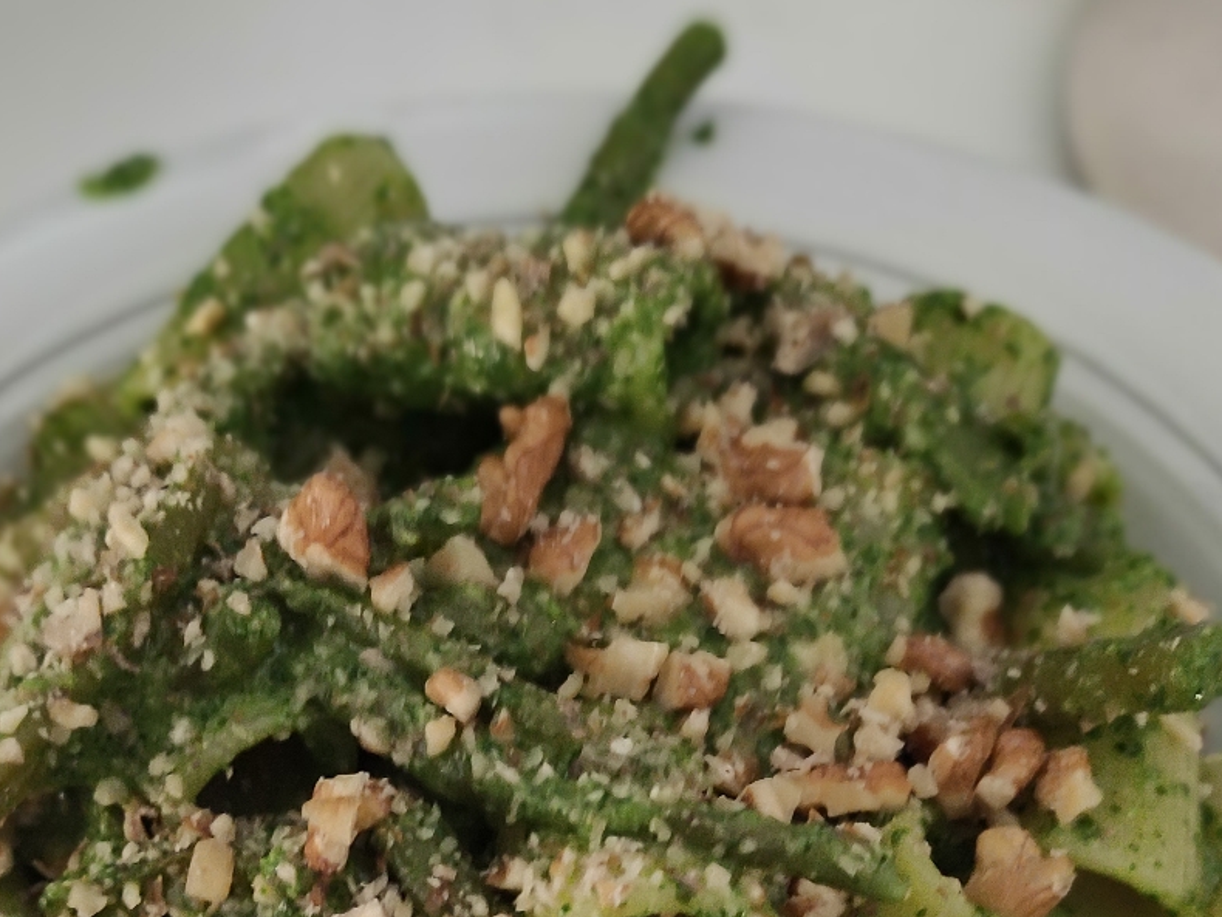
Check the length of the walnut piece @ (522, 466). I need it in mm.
16 mm

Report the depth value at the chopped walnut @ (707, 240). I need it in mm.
296 mm

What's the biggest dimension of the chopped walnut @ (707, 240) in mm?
18 mm

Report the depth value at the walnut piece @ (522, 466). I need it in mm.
274 mm

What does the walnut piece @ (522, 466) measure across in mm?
7 mm

